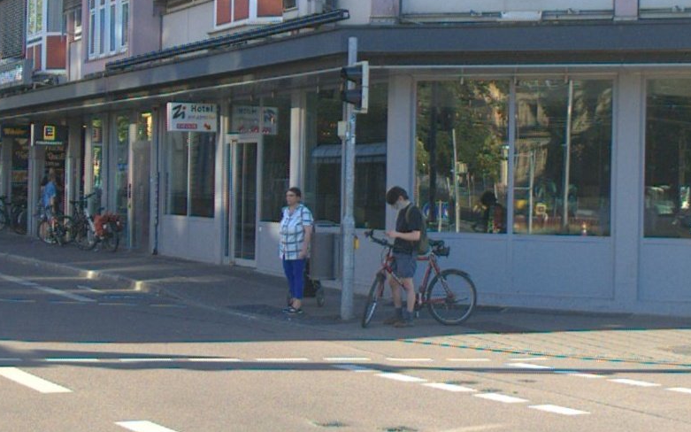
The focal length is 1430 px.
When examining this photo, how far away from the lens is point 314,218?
19.1m

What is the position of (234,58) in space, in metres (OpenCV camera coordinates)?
(-1.82, -2.43, 23.18)

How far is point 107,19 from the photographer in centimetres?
3067

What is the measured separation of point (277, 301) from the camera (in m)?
20.0

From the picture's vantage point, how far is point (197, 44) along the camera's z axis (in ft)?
80.3

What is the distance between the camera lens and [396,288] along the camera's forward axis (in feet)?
58.6

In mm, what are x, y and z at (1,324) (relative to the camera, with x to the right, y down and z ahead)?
(-3795, 1136, 15656)

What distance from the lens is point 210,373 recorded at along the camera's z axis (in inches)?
476

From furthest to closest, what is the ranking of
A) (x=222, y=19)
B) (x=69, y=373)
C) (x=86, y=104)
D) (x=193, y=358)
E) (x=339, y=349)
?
(x=86, y=104), (x=222, y=19), (x=339, y=349), (x=193, y=358), (x=69, y=373)

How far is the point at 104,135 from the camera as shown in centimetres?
3227

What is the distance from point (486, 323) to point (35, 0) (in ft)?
73.3

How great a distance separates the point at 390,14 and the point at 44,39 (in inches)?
716

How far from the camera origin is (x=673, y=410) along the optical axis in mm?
10800

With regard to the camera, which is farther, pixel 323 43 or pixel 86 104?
pixel 86 104

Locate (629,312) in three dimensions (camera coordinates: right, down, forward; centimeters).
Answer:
(375, 121, 1907)

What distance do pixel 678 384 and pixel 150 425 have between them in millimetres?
5185

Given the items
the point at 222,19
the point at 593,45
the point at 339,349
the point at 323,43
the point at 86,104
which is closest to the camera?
the point at 339,349

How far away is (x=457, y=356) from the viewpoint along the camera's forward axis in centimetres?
1436

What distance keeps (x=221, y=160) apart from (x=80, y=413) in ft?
56.3

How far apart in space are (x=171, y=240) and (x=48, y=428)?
66.4 feet

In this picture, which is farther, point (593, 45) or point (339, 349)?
point (593, 45)

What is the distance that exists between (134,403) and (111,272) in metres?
14.3

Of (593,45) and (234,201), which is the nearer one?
(593,45)
